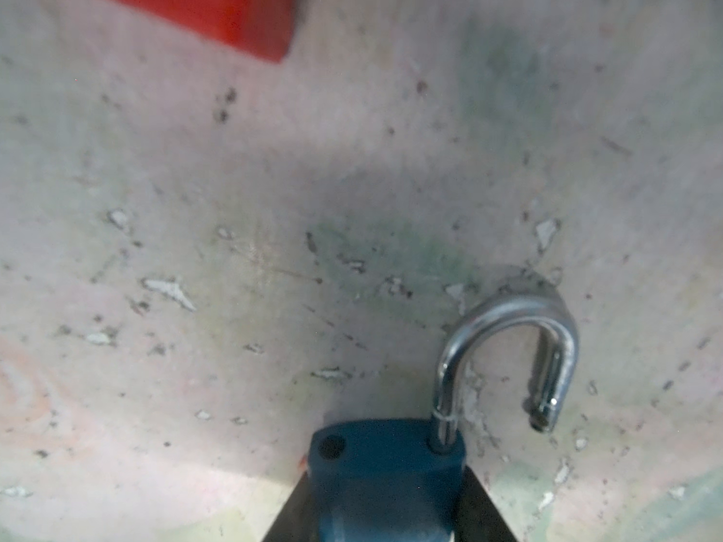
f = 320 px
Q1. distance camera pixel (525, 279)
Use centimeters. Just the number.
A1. 6.5

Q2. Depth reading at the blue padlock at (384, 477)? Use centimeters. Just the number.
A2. 7.0

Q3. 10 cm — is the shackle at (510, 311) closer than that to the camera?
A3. Yes.

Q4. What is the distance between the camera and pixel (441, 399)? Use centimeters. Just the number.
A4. 7.1

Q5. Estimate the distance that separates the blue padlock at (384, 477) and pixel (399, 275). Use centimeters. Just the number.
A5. 4.3

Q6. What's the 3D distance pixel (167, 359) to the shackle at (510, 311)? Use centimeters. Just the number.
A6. 7.7

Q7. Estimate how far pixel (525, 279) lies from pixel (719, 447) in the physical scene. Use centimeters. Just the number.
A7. 8.2

